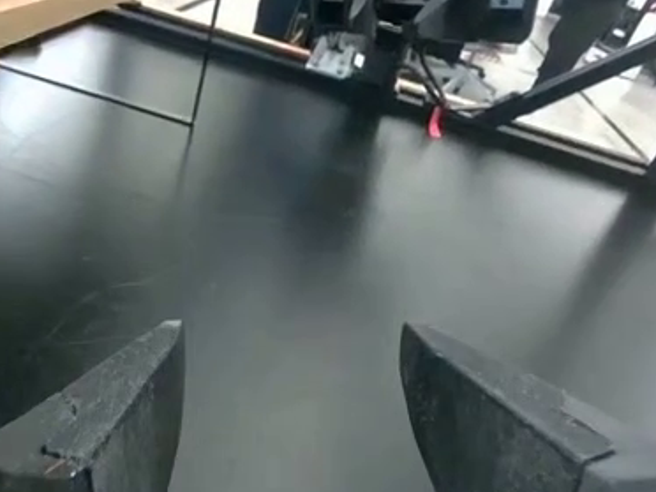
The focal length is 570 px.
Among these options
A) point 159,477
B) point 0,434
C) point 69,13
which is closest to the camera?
point 0,434

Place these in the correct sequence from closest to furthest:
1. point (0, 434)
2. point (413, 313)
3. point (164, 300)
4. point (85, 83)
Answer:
point (0, 434)
point (164, 300)
point (413, 313)
point (85, 83)

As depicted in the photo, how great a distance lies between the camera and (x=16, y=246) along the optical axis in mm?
297

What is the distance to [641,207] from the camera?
26.66 inches

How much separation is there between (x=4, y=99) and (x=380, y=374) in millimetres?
366

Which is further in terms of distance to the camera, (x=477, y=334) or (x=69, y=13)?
(x=477, y=334)

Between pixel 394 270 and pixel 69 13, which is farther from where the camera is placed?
pixel 394 270

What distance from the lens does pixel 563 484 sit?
0.07 meters

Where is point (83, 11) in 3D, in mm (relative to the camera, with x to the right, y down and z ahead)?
(-98, -95, 218)

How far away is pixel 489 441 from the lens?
79 millimetres

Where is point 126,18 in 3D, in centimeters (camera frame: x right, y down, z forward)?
(-25.4, -28.7, 68.7)

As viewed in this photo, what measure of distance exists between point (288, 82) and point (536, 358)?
0.44m

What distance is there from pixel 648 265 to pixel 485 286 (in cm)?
20.4

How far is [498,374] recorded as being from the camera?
0.280 ft

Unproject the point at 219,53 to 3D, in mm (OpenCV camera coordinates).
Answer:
(-135, -239, 697)

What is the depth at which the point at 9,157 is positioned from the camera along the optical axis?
1.206 feet

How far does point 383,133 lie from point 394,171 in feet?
0.31

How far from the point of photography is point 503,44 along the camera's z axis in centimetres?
49.4

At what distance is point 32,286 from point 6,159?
0.449 ft

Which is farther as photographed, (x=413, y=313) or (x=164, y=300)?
(x=413, y=313)

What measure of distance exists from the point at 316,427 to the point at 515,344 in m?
0.16

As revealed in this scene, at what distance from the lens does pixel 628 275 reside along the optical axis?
1.682 feet

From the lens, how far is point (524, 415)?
72mm
